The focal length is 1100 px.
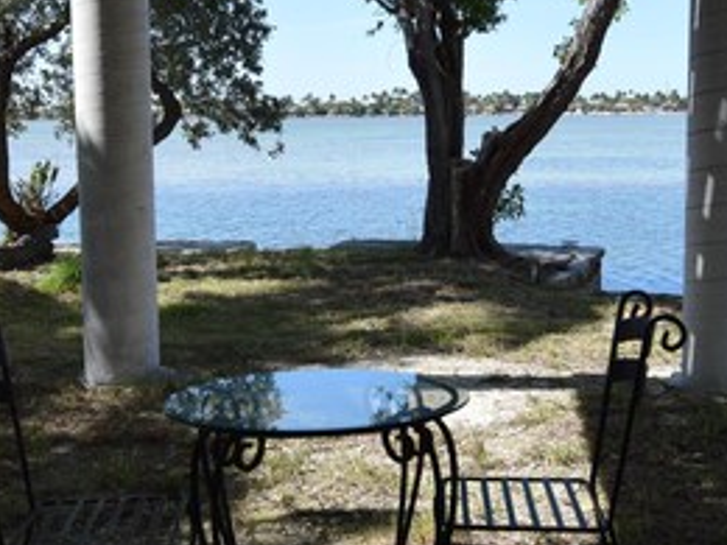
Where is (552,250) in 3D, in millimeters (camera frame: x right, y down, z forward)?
(2433, -293, 14317)

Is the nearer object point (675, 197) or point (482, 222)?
point (482, 222)

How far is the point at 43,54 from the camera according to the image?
14.3 meters

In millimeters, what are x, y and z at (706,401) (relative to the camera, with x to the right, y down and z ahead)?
(2000, 750, 6517)

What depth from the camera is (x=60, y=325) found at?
9693mm

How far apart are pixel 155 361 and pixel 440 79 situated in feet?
24.5

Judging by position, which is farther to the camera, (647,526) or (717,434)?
(717,434)

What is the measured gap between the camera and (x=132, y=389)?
276 inches

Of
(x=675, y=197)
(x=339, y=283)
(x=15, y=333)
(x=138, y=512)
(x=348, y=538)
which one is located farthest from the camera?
(x=675, y=197)

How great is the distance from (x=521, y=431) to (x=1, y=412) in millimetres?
3116

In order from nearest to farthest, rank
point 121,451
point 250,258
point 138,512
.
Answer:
point 138,512
point 121,451
point 250,258

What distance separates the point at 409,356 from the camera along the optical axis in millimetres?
8251

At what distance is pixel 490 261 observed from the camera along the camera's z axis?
1359 cm

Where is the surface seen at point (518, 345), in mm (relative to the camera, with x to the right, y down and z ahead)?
(1199, 561, 8601)

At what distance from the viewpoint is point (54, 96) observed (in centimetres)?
1477

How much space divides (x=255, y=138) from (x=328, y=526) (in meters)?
11.3

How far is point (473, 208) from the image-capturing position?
1362 cm

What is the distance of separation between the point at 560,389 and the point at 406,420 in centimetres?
415

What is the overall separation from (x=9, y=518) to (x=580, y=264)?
31.1 ft

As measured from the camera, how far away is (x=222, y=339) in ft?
29.1

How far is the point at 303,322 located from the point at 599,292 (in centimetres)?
423

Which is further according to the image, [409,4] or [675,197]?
[675,197]

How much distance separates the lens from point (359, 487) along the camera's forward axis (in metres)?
5.14
